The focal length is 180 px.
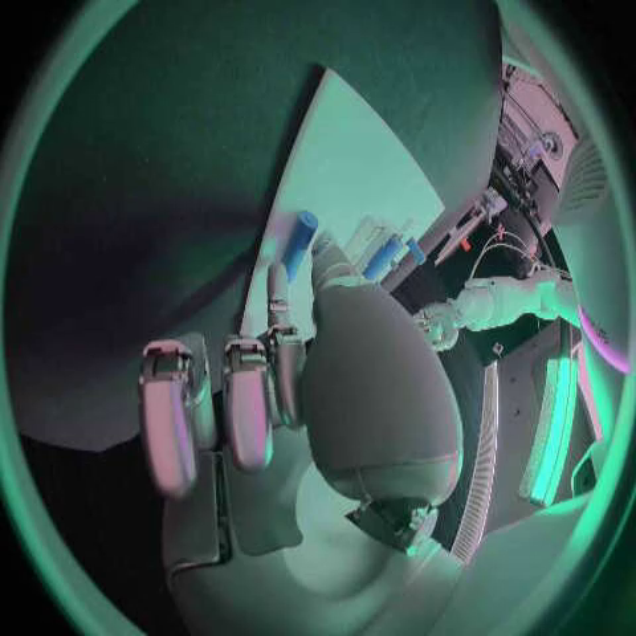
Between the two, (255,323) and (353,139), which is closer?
(353,139)

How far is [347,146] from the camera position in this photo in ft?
0.31

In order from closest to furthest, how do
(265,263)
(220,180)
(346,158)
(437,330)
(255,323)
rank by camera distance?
(220,180) < (346,158) < (265,263) < (255,323) < (437,330)

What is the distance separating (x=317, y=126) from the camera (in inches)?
2.97

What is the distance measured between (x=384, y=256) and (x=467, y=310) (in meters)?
0.35

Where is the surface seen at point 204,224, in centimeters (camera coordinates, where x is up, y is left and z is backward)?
(4.2, 6.2, -8.5)

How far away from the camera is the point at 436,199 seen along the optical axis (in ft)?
0.78

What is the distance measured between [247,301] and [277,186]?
9.6 centimetres

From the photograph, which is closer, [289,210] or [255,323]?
[289,210]

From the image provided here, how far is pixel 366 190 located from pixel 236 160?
0.367 ft

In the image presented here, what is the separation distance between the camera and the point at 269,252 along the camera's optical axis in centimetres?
13.1

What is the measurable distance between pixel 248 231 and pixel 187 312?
0.08 meters

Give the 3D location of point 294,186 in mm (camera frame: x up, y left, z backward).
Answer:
(65, 12, -100)

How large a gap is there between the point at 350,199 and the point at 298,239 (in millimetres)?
60

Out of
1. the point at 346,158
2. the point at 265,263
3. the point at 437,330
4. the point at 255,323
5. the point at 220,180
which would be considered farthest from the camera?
the point at 437,330

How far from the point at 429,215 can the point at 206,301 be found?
37.3cm

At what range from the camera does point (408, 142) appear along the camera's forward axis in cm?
11.4

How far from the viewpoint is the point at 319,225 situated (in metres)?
0.14

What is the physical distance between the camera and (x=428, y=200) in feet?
0.74

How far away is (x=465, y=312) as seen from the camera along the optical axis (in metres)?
0.36

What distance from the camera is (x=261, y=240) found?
122mm

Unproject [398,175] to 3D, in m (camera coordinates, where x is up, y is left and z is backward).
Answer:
(0.111, -0.082, -0.142)

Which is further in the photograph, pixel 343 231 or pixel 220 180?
pixel 343 231
